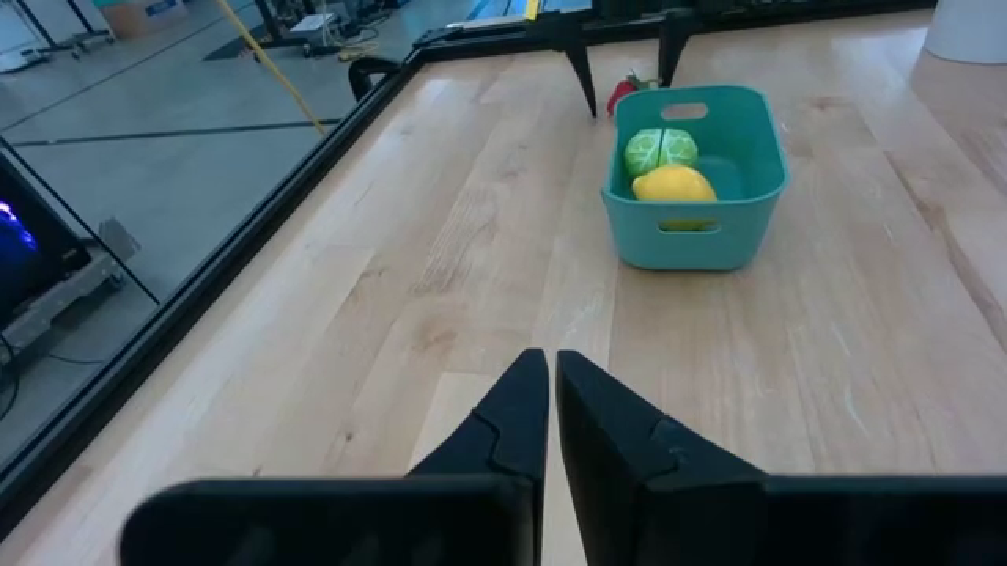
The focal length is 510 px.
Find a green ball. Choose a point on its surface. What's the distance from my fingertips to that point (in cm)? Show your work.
Where the fingertips would meet: pixel (554, 376), depth ~ 11.0 cm
Green ball: pixel (658, 148), depth ~ 37.0 cm
Ahead = object depth - fingertip depth = 37.0 - 11.0 = 26.0 cm
Right of the fingertips ~ 10.0 cm
Down from the fingertips ~ -12.0 cm
Straight-line distance = sqrt(ahead**2 + right**2 + down**2) = sqrt(26.0**2 + 10.0**2 + (-12.0)**2) = 30.3 cm
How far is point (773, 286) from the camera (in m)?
0.304
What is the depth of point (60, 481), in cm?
28.9
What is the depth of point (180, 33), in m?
5.321
